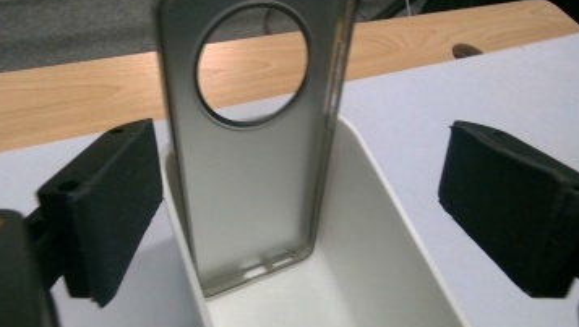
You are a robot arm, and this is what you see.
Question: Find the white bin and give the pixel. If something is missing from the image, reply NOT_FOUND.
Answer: column 388, row 298

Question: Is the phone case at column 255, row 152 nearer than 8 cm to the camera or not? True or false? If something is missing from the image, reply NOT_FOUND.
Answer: false

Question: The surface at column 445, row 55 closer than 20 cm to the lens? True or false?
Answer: false

